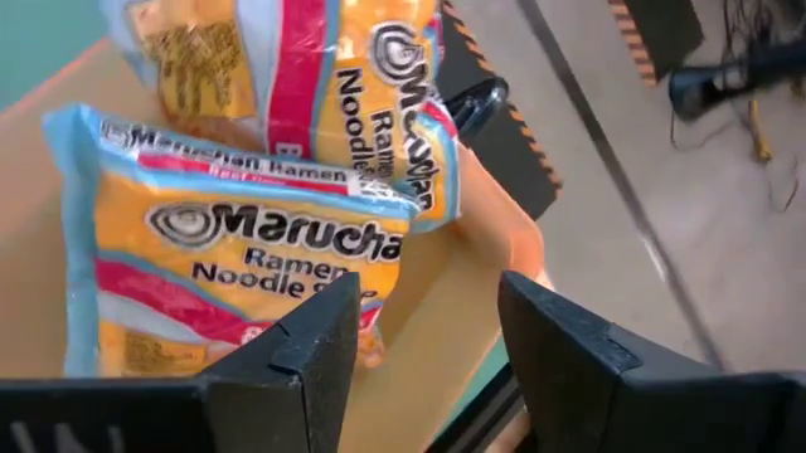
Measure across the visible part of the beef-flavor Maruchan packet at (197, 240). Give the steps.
Physical size ≈ 11.4 cm
Edge pixels: (66, 240), (401, 240)
Apparent size = 401 − 66 = 335 px
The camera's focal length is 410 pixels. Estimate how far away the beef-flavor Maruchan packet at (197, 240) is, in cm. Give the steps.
Distance = focal length × physical size / apparent size = 410 × 11.4 / 335 = 14.0 cm
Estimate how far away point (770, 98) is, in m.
2.093
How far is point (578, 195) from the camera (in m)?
1.490
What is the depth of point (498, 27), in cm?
135.7
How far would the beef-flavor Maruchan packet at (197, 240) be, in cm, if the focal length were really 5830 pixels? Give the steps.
Distance = focal length × physical size / apparent size = 5830 × 11.4 / 335 = 198.4 cm
